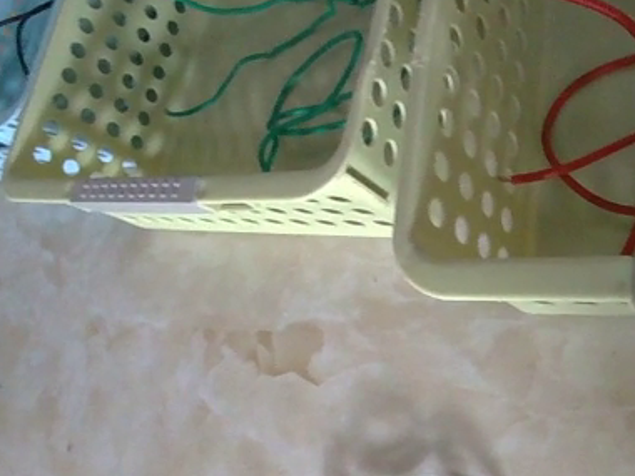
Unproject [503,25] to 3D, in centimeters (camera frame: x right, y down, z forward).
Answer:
(7.1, -8.1, 24.8)

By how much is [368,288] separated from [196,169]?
14.2cm

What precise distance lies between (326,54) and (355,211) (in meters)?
0.127

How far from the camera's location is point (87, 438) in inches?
14.29

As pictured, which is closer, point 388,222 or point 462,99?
point 462,99

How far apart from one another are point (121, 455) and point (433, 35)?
26.2 cm

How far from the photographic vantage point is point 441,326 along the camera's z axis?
0.257 meters

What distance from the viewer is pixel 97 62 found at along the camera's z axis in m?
0.368

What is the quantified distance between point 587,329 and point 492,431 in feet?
0.165

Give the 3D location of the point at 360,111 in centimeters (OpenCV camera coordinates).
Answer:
(1.4, -4.0, 20.8)

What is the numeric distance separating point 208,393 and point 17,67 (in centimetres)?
36.0

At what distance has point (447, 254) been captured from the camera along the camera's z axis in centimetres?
19.6

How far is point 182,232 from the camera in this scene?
373 millimetres

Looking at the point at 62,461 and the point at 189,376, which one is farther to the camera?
the point at 62,461

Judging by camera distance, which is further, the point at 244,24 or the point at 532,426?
the point at 244,24

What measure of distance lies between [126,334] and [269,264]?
104 millimetres

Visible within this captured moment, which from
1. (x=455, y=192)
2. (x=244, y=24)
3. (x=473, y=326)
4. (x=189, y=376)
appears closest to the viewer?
(x=455, y=192)

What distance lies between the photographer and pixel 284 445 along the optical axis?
28.4 centimetres

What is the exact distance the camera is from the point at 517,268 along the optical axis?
159 millimetres

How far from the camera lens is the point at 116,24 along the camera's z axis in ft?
1.237

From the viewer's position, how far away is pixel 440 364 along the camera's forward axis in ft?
0.827

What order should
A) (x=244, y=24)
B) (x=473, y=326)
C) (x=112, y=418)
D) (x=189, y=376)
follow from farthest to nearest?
(x=244, y=24) → (x=112, y=418) → (x=189, y=376) → (x=473, y=326)

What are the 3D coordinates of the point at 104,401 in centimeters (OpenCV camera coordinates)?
(-11.6, 9.0, 36.5)
